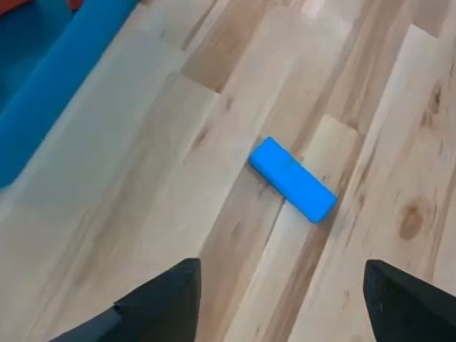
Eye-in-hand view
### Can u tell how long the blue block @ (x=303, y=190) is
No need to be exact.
76 mm

